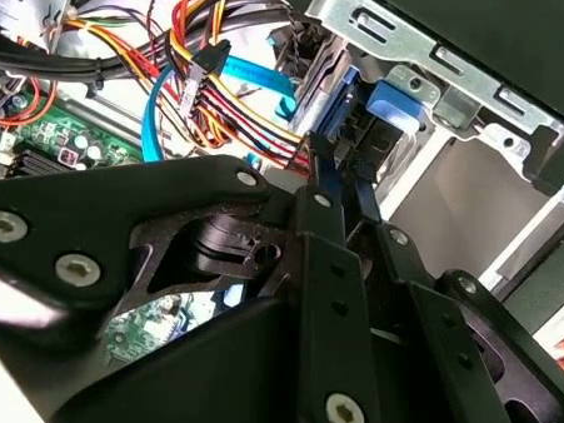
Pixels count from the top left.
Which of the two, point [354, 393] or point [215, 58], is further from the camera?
point [215, 58]
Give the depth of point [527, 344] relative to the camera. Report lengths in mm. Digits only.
104
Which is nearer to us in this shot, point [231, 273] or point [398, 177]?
point [231, 273]
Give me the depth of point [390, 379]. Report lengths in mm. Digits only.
82
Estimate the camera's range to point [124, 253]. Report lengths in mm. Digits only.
77
